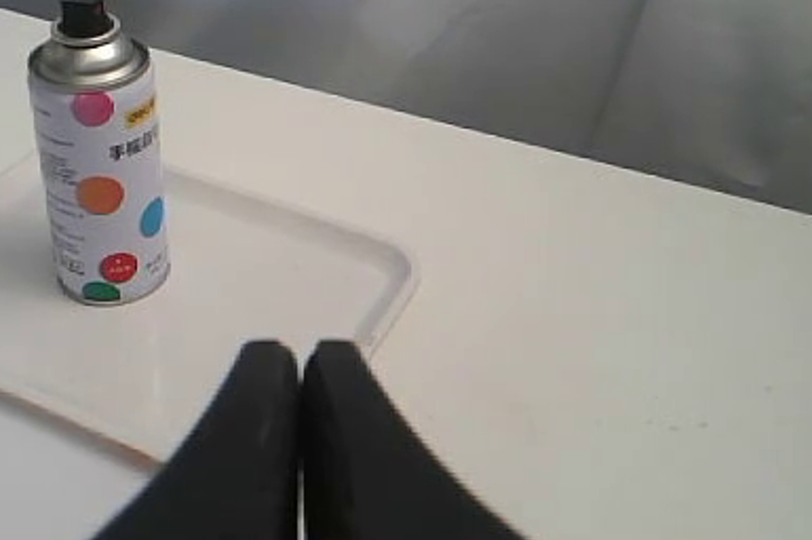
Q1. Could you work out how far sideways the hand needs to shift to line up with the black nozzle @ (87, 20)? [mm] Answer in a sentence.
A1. The sideways correction needed to align the end effector with the black nozzle @ (87, 20) is 86 mm left.

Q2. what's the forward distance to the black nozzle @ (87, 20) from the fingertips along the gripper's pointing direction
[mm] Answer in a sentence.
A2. Ignoring sideways offset, the black nozzle @ (87, 20) is ahead of the fingertips along the tool axis by 361 mm.

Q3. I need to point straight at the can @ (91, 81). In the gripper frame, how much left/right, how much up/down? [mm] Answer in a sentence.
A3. Aligning the claw with the can @ (91, 81) in the end effector's frame takes 83 mm left and 44 mm down.

